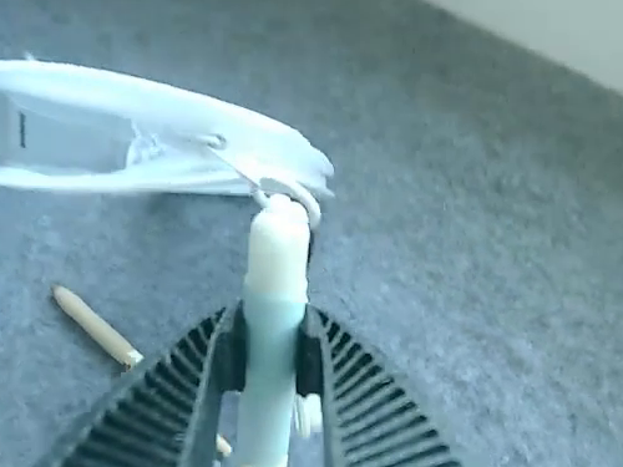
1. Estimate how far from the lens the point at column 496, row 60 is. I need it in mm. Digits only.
457
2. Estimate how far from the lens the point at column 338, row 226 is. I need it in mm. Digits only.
366
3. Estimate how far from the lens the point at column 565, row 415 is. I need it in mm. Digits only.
306
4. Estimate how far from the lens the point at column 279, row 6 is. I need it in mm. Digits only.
482
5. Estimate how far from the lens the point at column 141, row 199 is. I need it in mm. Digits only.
374
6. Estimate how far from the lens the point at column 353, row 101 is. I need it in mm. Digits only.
425
